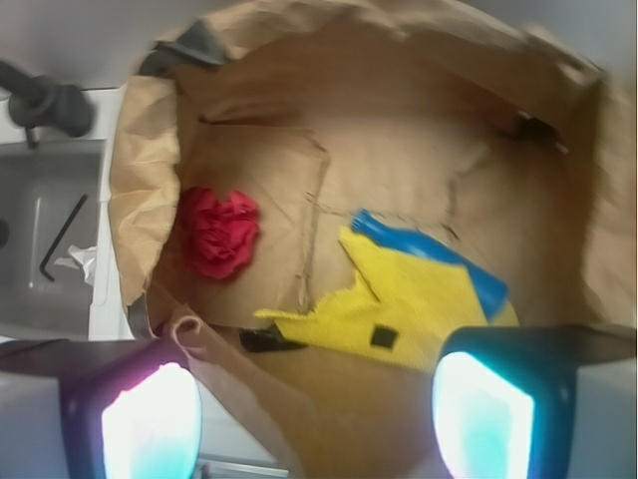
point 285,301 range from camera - 24.3 cm
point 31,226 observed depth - 30.1 cm
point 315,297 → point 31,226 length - 28.5 cm
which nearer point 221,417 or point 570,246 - Point 570,246
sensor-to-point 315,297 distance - 24.4 cm
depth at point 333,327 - 22.1 cm
